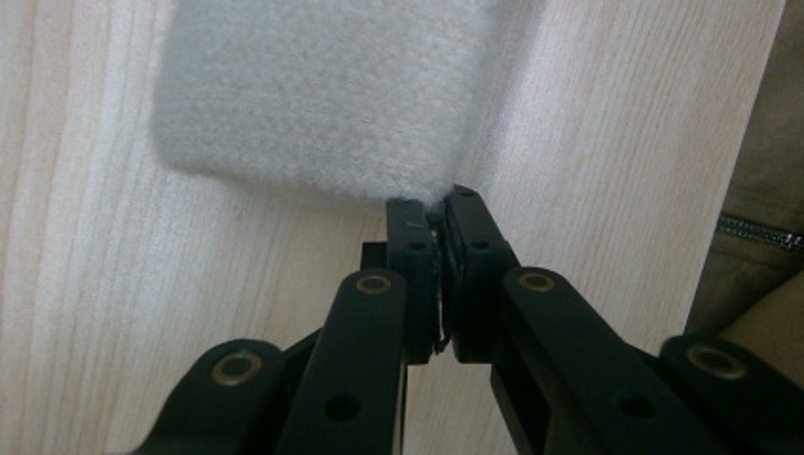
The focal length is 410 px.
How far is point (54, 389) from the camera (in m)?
0.127
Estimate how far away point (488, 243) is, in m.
0.085
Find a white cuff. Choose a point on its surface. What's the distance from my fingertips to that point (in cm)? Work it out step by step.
Where the fingertips would meet: at (420, 209), depth: about 10.8 cm
White cuff: at (313, 97), depth: about 10.4 cm
Forward = object depth - fingertip depth = 10.4 - 10.8 = -0.4 cm
Right of the fingertips: about -2.7 cm
Down from the fingertips: about -2.8 cm
Straight-line distance = sqrt(forward^2 + right^2 + down^2) = sqrt((-0.4)^2 + (-2.7)^2 + (-2.8)^2) = 3.9 cm
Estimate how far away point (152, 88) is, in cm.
12.4
